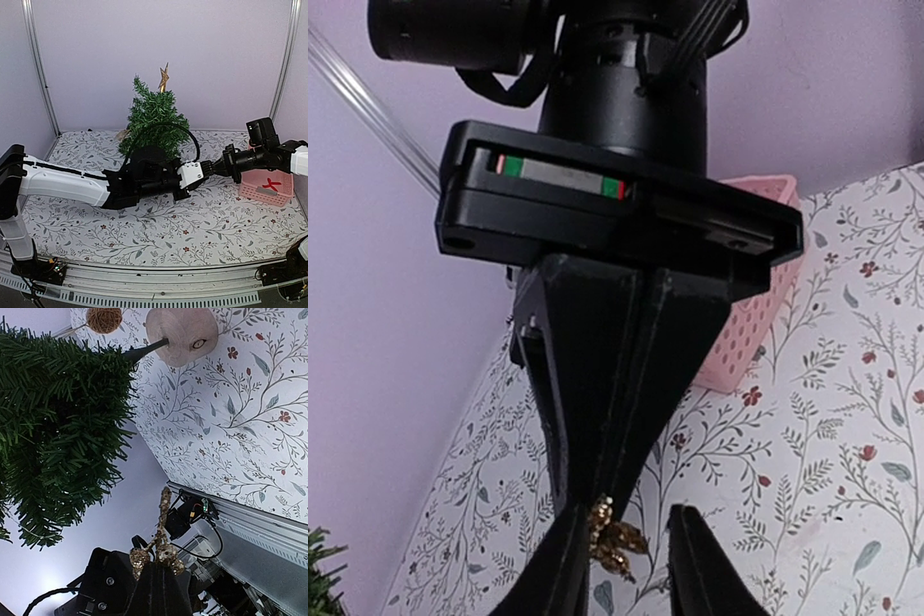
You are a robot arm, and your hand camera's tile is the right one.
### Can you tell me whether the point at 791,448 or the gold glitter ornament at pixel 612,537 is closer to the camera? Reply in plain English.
The gold glitter ornament at pixel 612,537, it seems.

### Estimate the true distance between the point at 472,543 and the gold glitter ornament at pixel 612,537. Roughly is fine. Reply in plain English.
~17 in

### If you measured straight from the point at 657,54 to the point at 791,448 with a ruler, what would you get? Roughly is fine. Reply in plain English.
roughly 11 in

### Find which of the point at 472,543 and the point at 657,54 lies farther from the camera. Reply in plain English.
I think the point at 472,543.

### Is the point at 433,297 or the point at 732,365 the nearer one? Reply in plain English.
The closer one is the point at 732,365.

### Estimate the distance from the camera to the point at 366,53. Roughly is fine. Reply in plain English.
That's 21 in.

